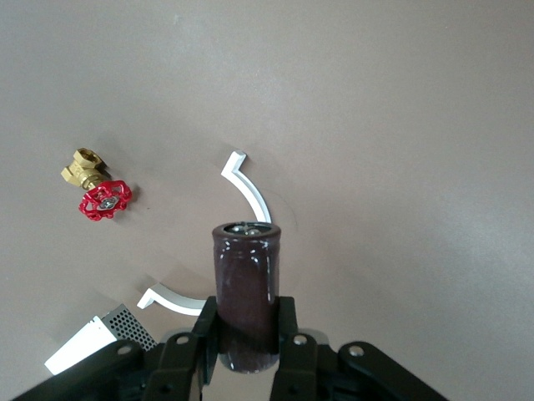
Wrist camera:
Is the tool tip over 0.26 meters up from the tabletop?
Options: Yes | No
No
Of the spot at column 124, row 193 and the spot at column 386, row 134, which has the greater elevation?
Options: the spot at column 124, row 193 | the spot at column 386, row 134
the spot at column 124, row 193
